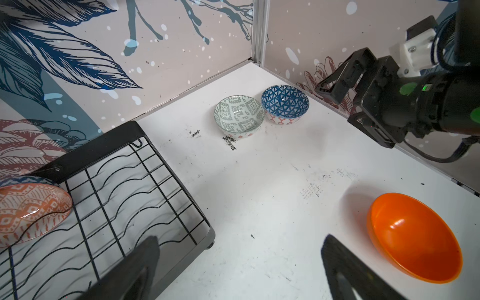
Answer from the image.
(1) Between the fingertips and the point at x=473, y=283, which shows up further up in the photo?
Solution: the fingertips
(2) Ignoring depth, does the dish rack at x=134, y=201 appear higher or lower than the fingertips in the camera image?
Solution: higher
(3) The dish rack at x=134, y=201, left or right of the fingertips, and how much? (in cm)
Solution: left: 20.3
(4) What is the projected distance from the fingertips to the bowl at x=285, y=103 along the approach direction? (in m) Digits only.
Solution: 0.402
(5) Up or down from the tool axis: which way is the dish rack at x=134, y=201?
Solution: down
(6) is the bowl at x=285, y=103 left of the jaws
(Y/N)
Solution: N
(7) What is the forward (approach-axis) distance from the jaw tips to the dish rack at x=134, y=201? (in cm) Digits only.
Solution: 19.1
